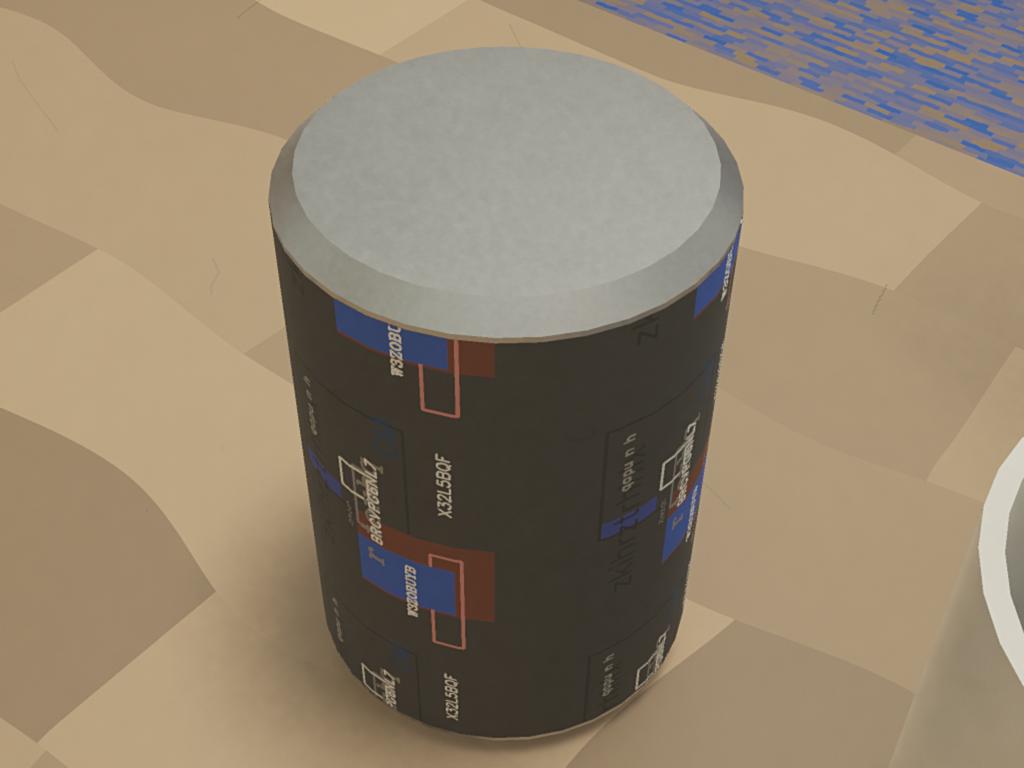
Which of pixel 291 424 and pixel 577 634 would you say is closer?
pixel 577 634

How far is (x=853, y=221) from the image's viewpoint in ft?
1.27

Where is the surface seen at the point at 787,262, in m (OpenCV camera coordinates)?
(0.073, -0.032, 0.375)

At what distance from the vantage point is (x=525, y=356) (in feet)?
0.65

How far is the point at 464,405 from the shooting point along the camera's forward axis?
0.673 ft

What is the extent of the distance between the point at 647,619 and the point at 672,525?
0.075 ft

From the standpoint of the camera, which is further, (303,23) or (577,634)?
(303,23)

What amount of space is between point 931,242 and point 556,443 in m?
0.21

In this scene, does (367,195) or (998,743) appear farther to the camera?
(367,195)

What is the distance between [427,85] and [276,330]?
0.13 m

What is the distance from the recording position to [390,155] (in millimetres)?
219

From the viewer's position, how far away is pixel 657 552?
245mm

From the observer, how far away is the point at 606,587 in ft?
0.79

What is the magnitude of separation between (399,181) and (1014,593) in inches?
4.31

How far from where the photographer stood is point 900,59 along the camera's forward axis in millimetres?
1833

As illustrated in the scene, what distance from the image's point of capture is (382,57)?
1.468ft

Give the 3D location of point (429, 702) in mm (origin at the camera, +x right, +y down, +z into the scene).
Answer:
(-15, 59, 262)

